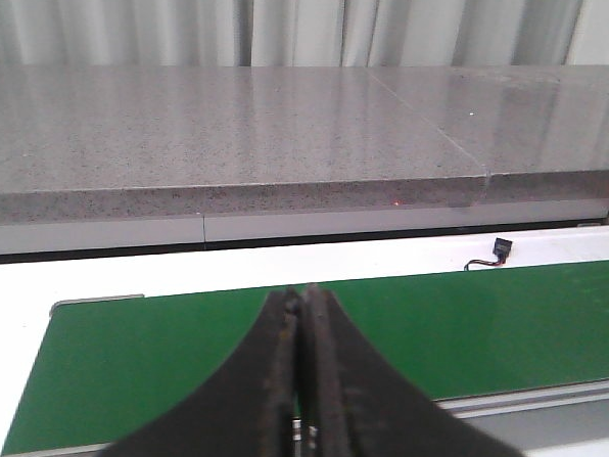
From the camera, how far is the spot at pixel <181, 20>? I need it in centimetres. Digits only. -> 110.1
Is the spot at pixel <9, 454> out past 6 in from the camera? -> Yep.
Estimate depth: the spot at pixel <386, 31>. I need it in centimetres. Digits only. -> 119.5
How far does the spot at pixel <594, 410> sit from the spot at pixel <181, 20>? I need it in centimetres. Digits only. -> 104.7
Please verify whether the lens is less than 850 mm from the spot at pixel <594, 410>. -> Yep.
